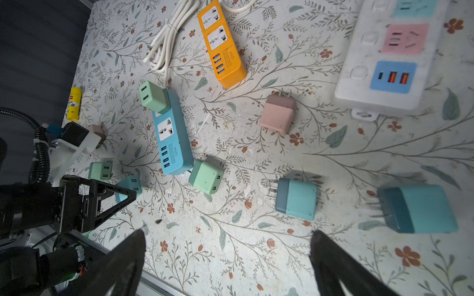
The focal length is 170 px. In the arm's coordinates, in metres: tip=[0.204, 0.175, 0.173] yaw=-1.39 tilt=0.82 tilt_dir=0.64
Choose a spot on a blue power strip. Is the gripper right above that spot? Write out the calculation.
Blue power strip: pixel (175, 152)
Going straight down, the gripper lands at: (275, 208)
Offset right in the picture: about -0.160 m
Offset up in the picture: about 0.084 m
Picture right, in the arm's axes = (cos(yaw), sin(yaw)) = (cos(-1.39), sin(-1.39)) = (0.180, -0.984)
Picture up, in the arm's axes = (-sin(yaw), cos(yaw)) = (0.984, 0.180)
Move = offset right * picture right + offset up * picture up = -0.160 * (0.180, -0.984) + 0.084 * (0.984, 0.180) = (0.054, 0.173) m
New position = tip + move = (0.204, 0.175) + (0.054, 0.173) = (0.258, 0.348) m
Length of the move = sqrt(0.054^2 + 0.173^2) = 0.181 m
Lined up (within 0.02 m)? 0.181 >= 0.02, so no
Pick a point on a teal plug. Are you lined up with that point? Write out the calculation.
Teal plug: pixel (297, 194)
Going straight down, the gripper lands at: (275, 208)
Offset right in the picture: about 0.033 m
Offset up in the picture: about 0.018 m
Picture right, in the arm's axes = (cos(yaw), sin(yaw)) = (cos(-1.39), sin(-1.39)) = (0.180, -0.984)
Picture up, in the arm's axes = (-sin(yaw), cos(yaw)) = (0.984, 0.180)
Move = offset right * picture right + offset up * picture up = 0.033 * (0.180, -0.984) + 0.018 * (0.984, 0.180) = (0.024, -0.029) m
New position = tip + move = (0.204, 0.175) + (0.024, -0.029) = (0.228, 0.146) m
Length of the move = sqrt(0.024^2 + (-0.029)^2) = 0.038 m
Lined up (within 0.02 m)? 0.038 >= 0.02, so no
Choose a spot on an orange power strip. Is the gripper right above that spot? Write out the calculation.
Orange power strip: pixel (227, 66)
Going straight down, the gripper lands at: (275, 208)
Offset right in the picture: about -0.056 m
Offset up in the picture: about 0.212 m
Picture right, in the arm's axes = (cos(yaw), sin(yaw)) = (cos(-1.39), sin(-1.39)) = (0.180, -0.984)
Picture up, in the arm's axes = (-sin(yaw), cos(yaw)) = (0.984, 0.180)
Move = offset right * picture right + offset up * picture up = -0.056 * (0.180, -0.984) + 0.212 * (0.984, 0.180) = (0.199, 0.093) m
New position = tip + move = (0.204, 0.175) + (0.199, 0.093) = (0.403, 0.268) m
Length of the move = sqrt(0.199^2 + 0.093^2) = 0.220 m
Lined up (within 0.02 m)? 0.220 >= 0.02, so no
